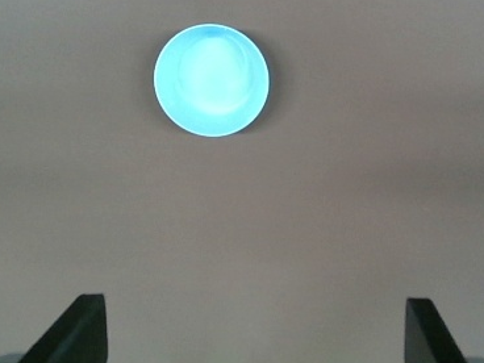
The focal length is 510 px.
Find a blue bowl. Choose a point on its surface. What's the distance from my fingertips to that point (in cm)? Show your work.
Where the fingertips would meet: pixel (260, 309), depth ≈ 16.4 cm
Blue bowl: pixel (212, 82), depth ≈ 57.8 cm
Forward = object depth - fingertip depth = 57.8 - 16.4 = 41.4 cm
Right of the fingertips ≈ -8.2 cm
Down from the fingertips ≈ -10.8 cm
Distance = √(forward² + right² + down²) = √(41.4² + (-8.2)² + (-10.8)²) = 43.6 cm
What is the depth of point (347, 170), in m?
0.614
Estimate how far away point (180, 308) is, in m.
0.656
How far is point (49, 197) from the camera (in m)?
0.609
